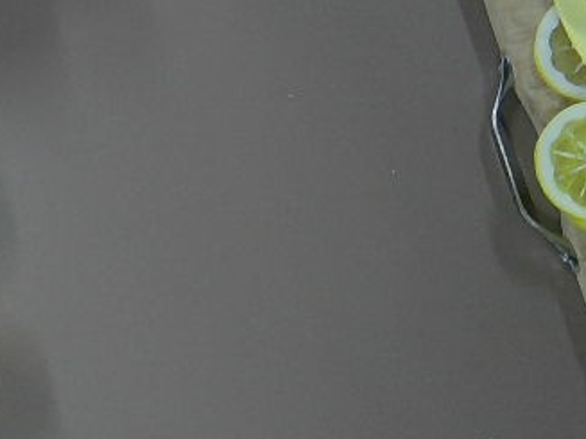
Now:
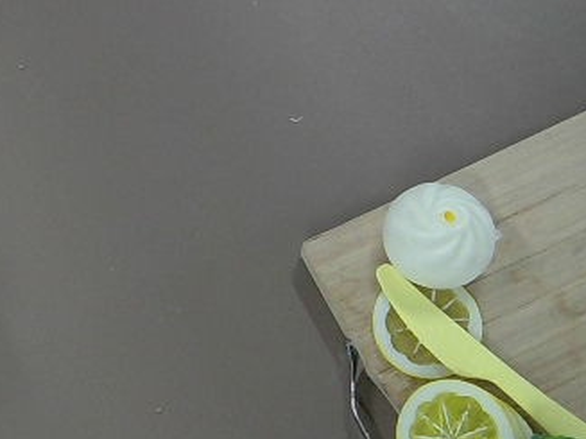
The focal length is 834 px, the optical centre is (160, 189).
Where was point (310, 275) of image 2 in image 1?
out of view
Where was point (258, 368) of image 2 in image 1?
[401, 69]
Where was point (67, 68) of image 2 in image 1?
out of view
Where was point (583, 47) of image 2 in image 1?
out of view
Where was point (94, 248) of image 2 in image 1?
out of view
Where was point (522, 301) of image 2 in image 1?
out of view
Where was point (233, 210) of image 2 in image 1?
out of view
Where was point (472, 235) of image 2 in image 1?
out of view
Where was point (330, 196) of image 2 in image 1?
out of view
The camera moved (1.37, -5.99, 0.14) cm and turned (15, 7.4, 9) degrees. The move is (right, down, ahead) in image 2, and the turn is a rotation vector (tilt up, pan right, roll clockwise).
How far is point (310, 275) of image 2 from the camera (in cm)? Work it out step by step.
Match in image 1: out of view, so can't triangulate
Depth by eye ≈ 48.5 cm
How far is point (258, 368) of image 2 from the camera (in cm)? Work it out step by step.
Match in image 1: (401, 69)
Lens distortion: small
Corrected for the turn = (401, 69) rotated by (-15, -7.4, -9) degrees = (282, 262)
Parallax in y = 262 - 368 = -106 px
Pixels from centre = 262 - 189 = 73 px
Depth = (focal length · move down - pixels from centre · move ahead) / parallax = (834 · (-5.99) - 73 · 0.14) / (-106) = (-4995.66 - 10.22) / (-106) = -5005.88 / (-106) = 47.2 cm
